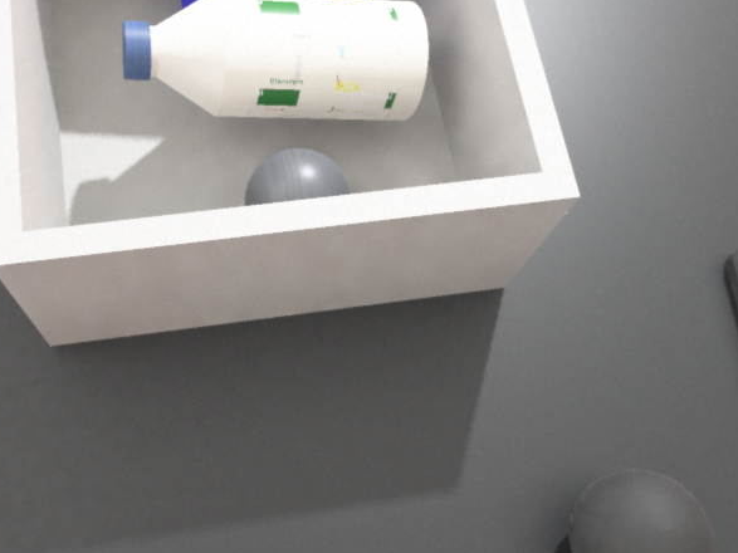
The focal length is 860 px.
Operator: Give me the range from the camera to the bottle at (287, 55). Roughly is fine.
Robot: 443 mm
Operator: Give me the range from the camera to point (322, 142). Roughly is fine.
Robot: 524 mm
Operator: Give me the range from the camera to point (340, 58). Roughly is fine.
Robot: 452 mm
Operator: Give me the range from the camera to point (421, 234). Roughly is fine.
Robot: 406 mm
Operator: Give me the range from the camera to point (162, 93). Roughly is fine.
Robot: 521 mm
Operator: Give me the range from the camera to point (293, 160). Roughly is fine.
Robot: 454 mm
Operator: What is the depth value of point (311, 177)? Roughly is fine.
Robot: 449 mm
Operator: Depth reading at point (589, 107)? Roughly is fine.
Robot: 562 mm
